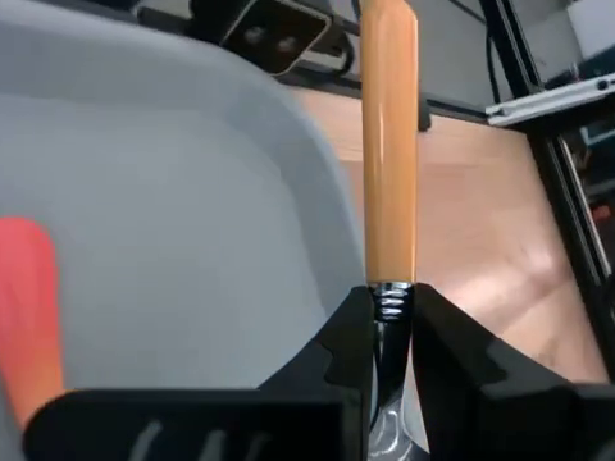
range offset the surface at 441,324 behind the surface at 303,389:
21mm
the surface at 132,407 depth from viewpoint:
37mm
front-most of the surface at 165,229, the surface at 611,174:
the surface at 165,229
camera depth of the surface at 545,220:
449mm
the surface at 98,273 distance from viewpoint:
142mm
